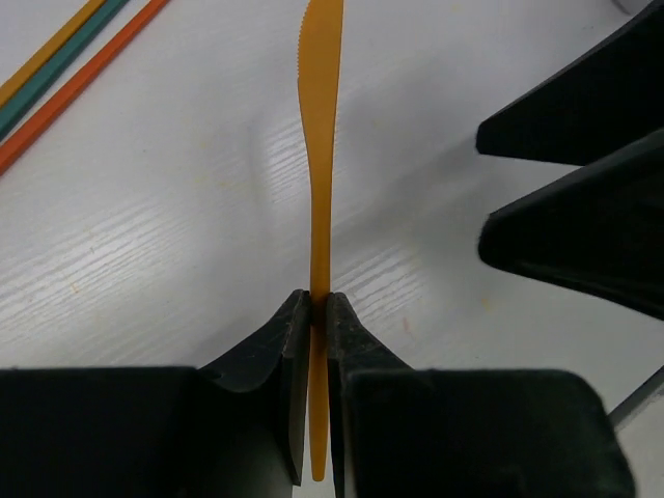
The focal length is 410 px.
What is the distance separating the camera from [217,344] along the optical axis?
0.649 feet

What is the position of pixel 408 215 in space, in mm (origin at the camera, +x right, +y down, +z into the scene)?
(42, -22, 230)

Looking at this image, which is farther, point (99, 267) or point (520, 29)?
point (520, 29)

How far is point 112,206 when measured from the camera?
0.604ft

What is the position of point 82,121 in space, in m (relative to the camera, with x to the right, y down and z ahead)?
(-0.114, -0.060, 0.181)

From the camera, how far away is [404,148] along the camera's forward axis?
0.230m

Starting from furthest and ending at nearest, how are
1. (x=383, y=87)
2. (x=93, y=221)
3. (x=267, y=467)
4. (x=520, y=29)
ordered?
(x=520, y=29), (x=383, y=87), (x=93, y=221), (x=267, y=467)

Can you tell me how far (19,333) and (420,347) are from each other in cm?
19.5

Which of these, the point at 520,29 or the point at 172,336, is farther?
the point at 520,29

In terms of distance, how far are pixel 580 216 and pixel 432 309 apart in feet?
0.495

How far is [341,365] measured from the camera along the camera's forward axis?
3.10 inches

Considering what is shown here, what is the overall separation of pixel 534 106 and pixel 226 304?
16.3 cm

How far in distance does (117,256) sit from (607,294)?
187mm

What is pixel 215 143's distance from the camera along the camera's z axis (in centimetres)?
19.8

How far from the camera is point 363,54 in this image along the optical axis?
22.2cm

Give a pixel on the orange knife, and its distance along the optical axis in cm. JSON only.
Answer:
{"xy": [320, 145], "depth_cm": 13.8}

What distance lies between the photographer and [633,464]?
27.7 cm

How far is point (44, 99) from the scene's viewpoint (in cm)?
17.7
